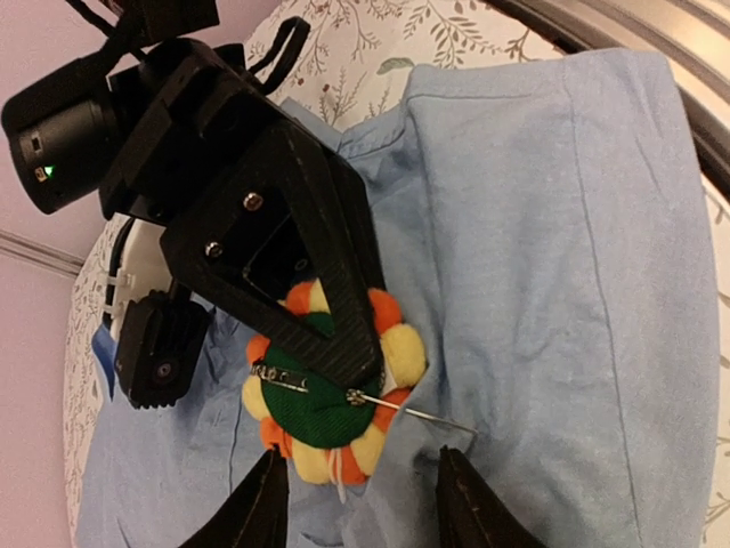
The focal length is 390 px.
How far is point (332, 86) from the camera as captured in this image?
0.229 m

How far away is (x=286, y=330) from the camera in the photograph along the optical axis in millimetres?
109

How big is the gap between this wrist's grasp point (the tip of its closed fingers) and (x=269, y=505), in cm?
2.9

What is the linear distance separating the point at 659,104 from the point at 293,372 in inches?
6.18

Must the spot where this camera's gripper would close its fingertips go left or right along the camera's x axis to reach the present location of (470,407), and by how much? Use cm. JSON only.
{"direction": "right", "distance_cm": 3.4}

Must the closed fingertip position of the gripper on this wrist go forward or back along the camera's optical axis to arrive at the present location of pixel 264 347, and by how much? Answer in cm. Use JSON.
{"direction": "forward", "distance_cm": 2.6}

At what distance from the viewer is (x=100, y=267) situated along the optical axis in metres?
0.461

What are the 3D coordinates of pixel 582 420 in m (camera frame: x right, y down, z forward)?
(0.064, 0.044, 0.094)

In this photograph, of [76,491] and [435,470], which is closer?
[435,470]

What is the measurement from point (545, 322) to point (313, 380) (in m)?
0.072

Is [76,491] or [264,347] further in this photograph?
[76,491]

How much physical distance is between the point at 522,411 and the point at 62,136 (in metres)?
0.215

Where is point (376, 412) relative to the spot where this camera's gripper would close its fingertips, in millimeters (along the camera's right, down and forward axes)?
(4, -12, 9)

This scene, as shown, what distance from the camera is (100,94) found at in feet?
0.462

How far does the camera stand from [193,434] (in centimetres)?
19.2

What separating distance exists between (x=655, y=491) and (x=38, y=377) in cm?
72.3

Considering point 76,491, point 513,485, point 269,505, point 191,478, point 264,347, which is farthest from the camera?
point 76,491

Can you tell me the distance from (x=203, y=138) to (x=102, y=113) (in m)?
0.086

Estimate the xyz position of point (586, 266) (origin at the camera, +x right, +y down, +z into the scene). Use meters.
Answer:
(0.070, -0.001, 0.106)

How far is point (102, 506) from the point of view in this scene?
0.244 m

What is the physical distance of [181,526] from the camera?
17.8cm

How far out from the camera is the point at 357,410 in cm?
10.2

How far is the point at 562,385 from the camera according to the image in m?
0.101

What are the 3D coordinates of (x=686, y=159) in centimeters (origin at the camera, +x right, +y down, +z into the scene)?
(10.9, -3.7, 9.5)

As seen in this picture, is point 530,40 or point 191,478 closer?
point 530,40

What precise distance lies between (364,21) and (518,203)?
19.5cm

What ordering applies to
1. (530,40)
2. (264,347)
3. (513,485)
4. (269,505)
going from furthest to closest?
(530,40), (264,347), (513,485), (269,505)
